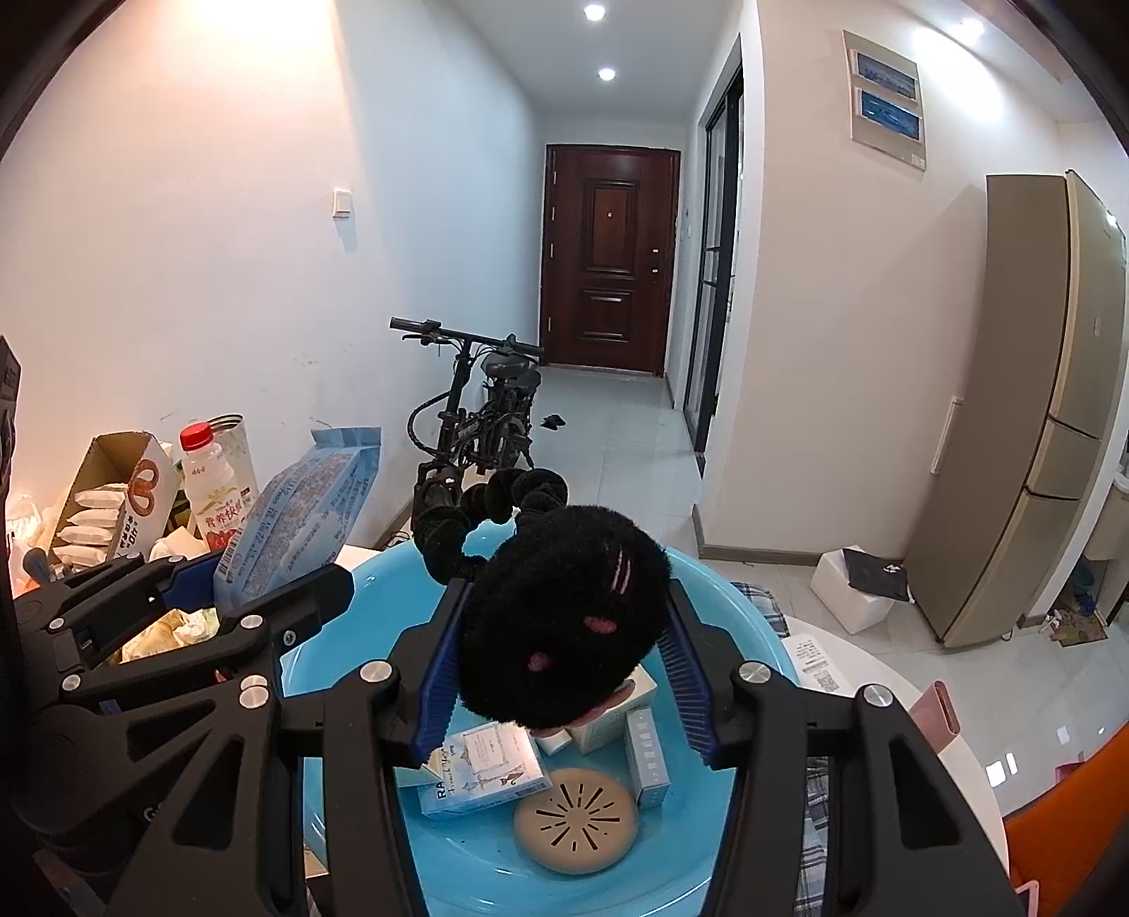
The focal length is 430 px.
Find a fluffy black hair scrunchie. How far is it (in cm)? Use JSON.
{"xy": [565, 621], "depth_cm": 9.1}
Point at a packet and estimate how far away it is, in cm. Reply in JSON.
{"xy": [304, 515], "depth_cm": 12.6}
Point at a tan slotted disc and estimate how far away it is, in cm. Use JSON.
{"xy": [576, 819], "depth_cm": 21.3}
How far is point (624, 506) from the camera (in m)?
1.984
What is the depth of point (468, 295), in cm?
213.2
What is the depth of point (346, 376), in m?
1.239
